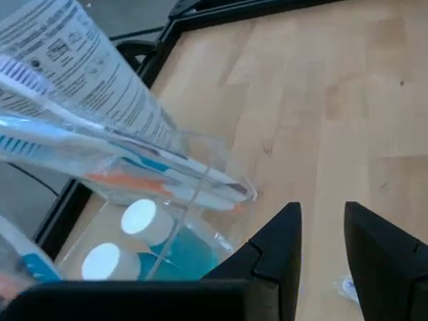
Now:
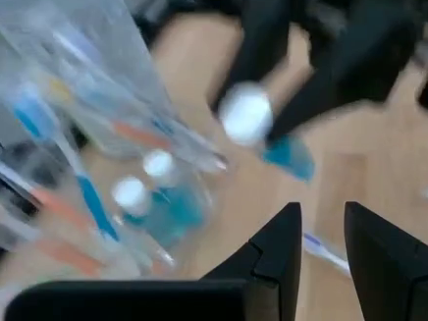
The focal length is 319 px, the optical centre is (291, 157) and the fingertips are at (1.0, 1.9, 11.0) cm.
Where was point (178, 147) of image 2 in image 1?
[173, 186]
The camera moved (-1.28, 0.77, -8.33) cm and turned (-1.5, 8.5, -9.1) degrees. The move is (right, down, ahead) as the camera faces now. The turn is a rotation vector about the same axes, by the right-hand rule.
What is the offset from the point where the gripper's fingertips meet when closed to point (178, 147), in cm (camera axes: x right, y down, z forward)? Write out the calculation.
In image 1: (173, 186)
Lens distortion: small
Corrected for the turn = (173, 186) rotated by (1.5, -8.5, 9.1) degrees = (113, 155)
Disparity in x = 113 − 178 = -65 px
Pixels from centre = 113 − 291 = -178 px
Depth = (focal length × move right − pixels from centre × move ahead) ÷ disparity = (319 × (-1.28) − (-178) × (-8.33)) ÷ (-65) = (-408.32 − 1482.74) ÷ (-65) = -1891.06 ÷ (-65) = 29.1 cm
Right of the camera = (x − centre x) × depth ÷ focal length = (178 − 291) × 29.1 ÷ 319 = -10.3 cm
Down from the camera = (y − centre y) × depth ÷ focal length = (147 − 157) × 29.1 ÷ 319 = -0.9 cm
From the fingertips = (right, down, depth) − fingertips = (-10.3, -0.9, 29.1) − (1.0, 1.9, 11.0) = (-11.3, -2.8, 18.1) cm
Between the fingers? no
